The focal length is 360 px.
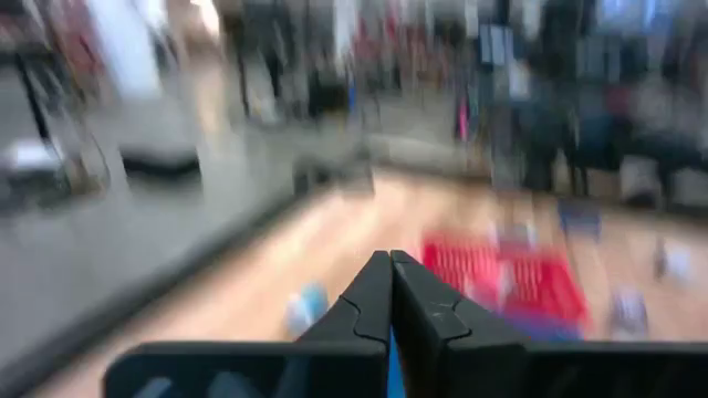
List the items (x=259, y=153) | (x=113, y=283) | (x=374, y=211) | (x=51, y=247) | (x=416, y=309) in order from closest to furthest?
(x=416, y=309)
(x=374, y=211)
(x=113, y=283)
(x=51, y=247)
(x=259, y=153)

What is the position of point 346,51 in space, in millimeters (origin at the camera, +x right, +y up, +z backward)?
(-112, 1610, -3810)

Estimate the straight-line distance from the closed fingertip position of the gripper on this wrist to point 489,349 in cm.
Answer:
6.5

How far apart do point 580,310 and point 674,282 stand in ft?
0.808

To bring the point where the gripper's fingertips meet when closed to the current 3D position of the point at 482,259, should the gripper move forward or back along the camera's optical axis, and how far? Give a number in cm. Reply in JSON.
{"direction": "forward", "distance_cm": 29.8}

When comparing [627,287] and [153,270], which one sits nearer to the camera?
[627,287]

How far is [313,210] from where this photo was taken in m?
0.601

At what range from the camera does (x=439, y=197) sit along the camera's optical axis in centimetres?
66.2

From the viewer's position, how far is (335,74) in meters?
3.881

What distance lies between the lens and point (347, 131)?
406.5 centimetres

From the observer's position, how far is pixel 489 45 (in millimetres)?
511

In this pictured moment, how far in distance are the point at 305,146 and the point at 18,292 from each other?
2491mm

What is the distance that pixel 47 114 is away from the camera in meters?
2.804

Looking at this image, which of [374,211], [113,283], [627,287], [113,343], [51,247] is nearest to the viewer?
[113,343]

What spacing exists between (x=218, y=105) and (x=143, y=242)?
100.56 inches

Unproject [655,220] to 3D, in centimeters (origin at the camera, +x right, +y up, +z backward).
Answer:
(51.4, -3.1, -61.1)

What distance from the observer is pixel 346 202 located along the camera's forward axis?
632mm

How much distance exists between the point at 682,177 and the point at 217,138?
150.23 inches

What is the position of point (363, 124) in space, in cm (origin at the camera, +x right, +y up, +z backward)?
(7.0, 89.3, -410.9)

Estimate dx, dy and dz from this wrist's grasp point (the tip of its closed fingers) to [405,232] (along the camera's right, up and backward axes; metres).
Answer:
(0.063, -0.027, -0.437)

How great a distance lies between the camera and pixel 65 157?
2838 millimetres

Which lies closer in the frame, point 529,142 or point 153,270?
point 529,142

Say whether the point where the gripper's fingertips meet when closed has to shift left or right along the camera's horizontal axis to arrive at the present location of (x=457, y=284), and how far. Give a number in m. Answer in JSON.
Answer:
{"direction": "right", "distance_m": 0.100}

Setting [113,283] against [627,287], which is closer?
[627,287]

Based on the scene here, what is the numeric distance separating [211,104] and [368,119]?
183.3 cm

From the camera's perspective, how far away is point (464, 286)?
0.390m

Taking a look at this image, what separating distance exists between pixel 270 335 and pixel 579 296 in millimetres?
294
